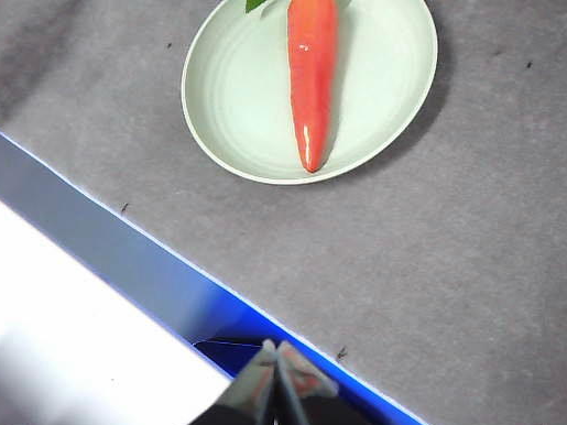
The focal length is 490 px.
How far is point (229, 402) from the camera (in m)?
0.098
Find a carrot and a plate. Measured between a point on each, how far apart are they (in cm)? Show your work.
Carrot: at (313, 77), depth: about 36.3 cm
Plate: at (237, 105), depth: about 41.3 cm
Gap across the image: about 6.0 cm
Depth gap = 41.3 - 36.3 = 5.0 cm
Total distance = sqrt(gap across the image^2 + depth gap^2) = sqrt(6.0^2 + 5.0^2) = 7.8 cm
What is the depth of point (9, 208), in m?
0.453
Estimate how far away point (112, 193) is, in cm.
42.2
